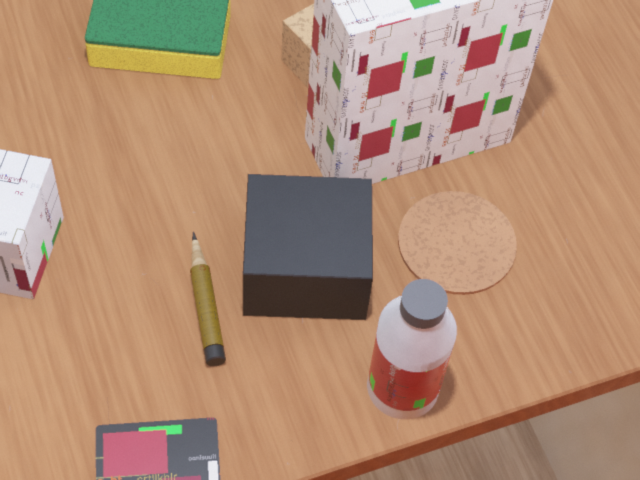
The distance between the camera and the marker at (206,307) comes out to 95.9 centimetres.
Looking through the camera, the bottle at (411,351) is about 85.4 centimetres away.
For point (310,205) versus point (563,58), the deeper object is point (563,58).
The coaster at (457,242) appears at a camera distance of 101.3 centimetres.
